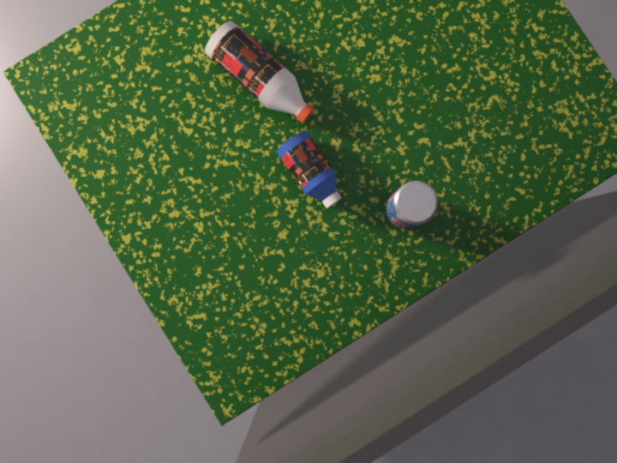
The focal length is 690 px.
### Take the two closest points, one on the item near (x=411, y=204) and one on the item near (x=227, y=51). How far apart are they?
7.4 inches.

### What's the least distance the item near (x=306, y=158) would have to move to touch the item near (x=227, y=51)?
0.6 inches.

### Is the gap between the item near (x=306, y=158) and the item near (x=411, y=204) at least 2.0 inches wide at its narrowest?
Yes.

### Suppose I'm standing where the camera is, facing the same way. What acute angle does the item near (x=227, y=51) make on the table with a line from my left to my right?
42°.

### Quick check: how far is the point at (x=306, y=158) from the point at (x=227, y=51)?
8.4 inches.

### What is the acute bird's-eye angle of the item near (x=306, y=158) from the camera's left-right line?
56°.

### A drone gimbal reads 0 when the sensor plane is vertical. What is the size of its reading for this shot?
87°.

